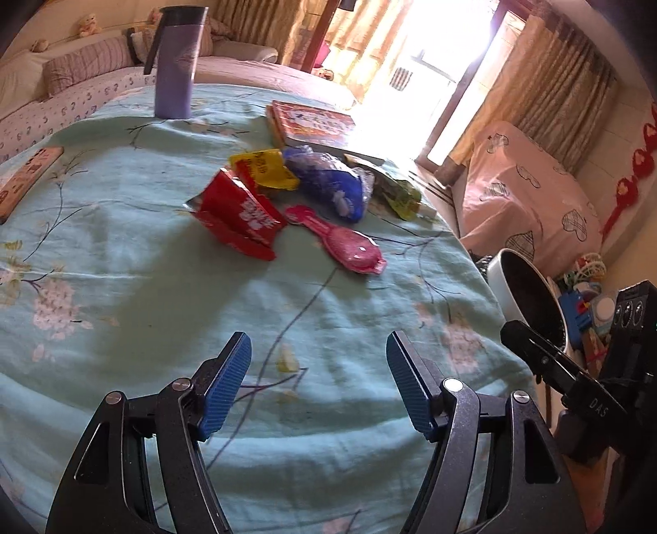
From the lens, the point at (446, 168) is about 1799 mm away.
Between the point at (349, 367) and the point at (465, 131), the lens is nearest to the point at (349, 367).
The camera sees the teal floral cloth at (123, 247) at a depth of 160 mm.
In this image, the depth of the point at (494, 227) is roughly 1006 mm.
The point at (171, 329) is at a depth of 140 mm.
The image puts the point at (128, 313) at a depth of 134 mm.
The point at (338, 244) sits 220 mm from the camera.
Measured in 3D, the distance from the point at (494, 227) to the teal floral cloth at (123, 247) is 1342 mm.
